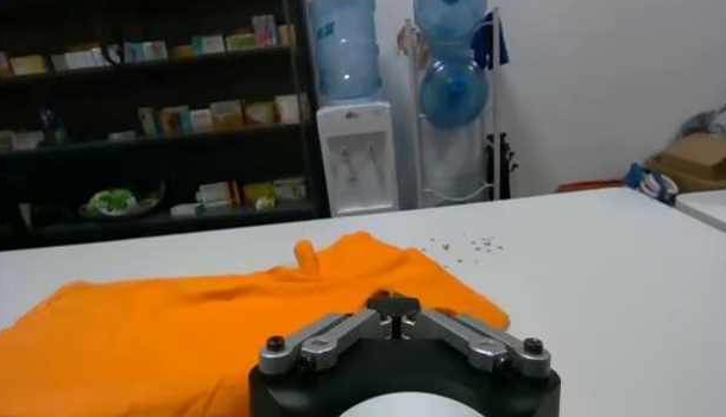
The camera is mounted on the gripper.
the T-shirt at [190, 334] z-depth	0.41 m.
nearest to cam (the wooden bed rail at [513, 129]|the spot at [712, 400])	Wooden bed rail not visible.
